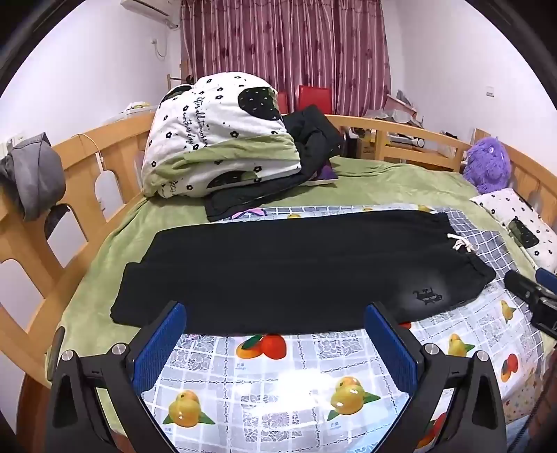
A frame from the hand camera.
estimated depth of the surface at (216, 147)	62.5 centimeters
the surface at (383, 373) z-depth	26.3 centimeters
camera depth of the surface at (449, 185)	87.0 centimeters
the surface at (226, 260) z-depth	48.6 centimeters
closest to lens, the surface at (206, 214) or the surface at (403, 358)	the surface at (403, 358)
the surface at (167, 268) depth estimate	44.5 centimeters
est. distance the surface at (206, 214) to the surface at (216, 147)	22.3 centimeters
